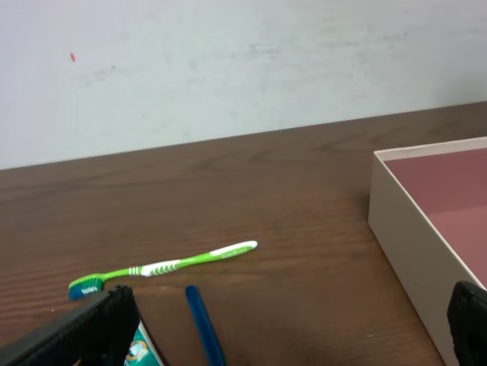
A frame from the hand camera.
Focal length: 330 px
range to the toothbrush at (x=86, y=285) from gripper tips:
0.30 meters
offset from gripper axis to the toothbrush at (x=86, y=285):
left 0.19 meters, down 0.15 meters
